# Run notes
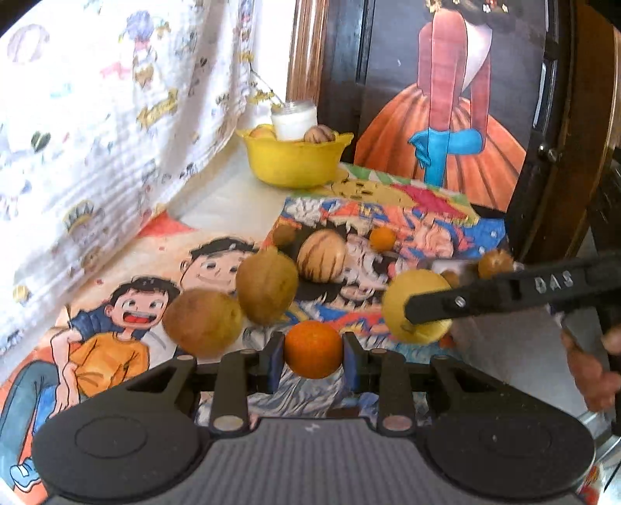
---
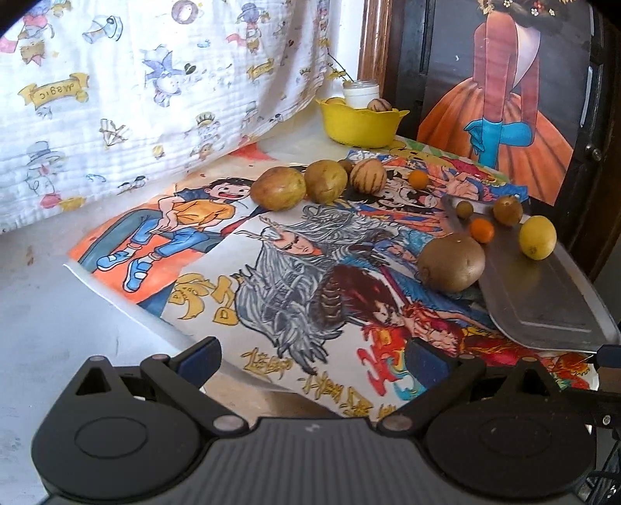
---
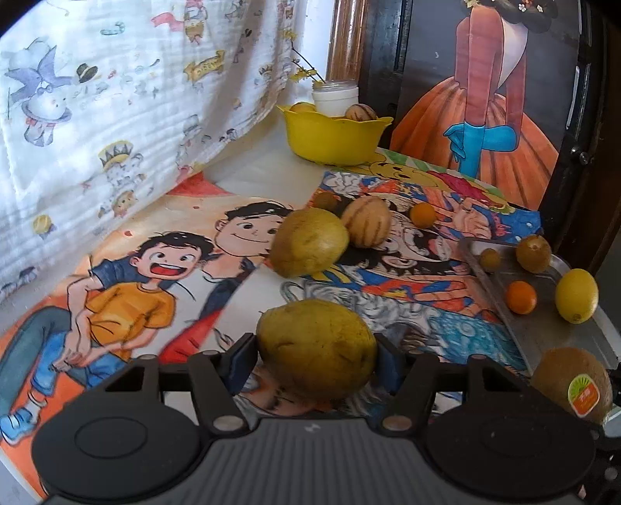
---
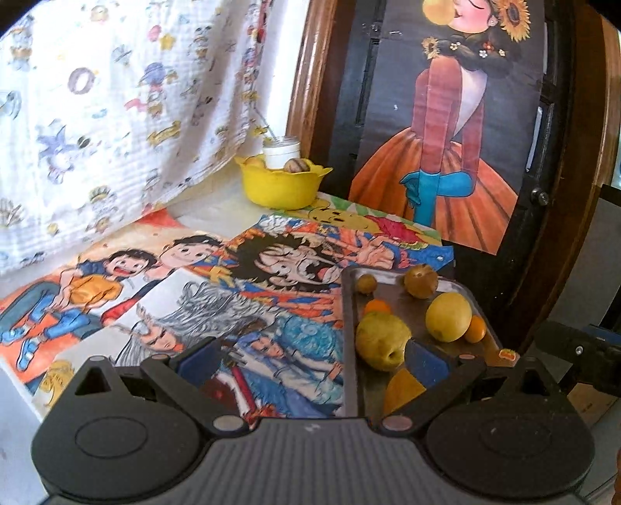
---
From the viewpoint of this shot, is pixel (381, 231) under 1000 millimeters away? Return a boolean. True
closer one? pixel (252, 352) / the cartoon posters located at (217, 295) pixel (252, 352)
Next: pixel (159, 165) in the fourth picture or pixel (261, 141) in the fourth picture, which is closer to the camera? pixel (159, 165) in the fourth picture
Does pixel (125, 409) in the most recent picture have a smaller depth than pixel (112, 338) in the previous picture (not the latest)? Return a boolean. True
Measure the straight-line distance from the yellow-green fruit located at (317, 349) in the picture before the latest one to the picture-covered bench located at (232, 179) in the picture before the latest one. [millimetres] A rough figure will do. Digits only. 355
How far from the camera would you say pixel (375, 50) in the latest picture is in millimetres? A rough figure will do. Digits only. 724
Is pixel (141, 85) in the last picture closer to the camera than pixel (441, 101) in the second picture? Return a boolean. True
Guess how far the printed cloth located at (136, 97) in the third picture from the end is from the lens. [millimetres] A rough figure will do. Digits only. 212
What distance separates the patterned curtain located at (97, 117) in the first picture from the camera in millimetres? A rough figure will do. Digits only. 158
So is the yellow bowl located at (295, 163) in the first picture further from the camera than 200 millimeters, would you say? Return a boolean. True
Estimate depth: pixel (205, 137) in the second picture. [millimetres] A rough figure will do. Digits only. 327
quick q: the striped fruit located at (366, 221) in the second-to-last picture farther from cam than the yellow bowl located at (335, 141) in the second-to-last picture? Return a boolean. False
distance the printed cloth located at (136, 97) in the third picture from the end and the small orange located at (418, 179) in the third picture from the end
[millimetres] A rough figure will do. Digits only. 413
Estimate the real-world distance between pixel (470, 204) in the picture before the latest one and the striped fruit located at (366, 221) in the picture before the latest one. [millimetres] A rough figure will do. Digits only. 236
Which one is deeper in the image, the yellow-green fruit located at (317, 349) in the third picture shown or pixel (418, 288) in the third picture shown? pixel (418, 288) in the third picture shown
